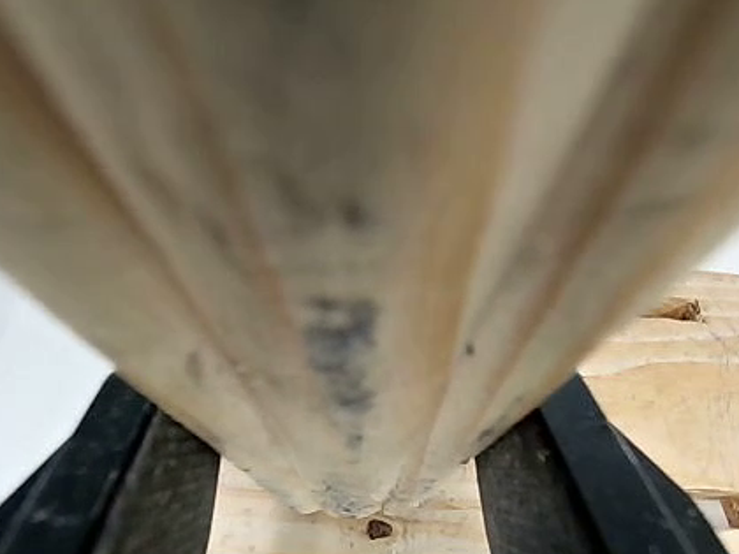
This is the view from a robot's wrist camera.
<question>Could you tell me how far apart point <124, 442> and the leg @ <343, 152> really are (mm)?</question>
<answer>43 mm</answer>
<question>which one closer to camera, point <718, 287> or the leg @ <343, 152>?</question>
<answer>The leg @ <343, 152></answer>
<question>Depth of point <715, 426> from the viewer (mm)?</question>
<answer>173 mm</answer>
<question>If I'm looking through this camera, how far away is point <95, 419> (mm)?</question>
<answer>63 mm</answer>
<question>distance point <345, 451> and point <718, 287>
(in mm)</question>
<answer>196 mm</answer>
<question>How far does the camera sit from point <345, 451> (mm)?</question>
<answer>71 mm</answer>
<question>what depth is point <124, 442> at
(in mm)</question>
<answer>60 mm</answer>
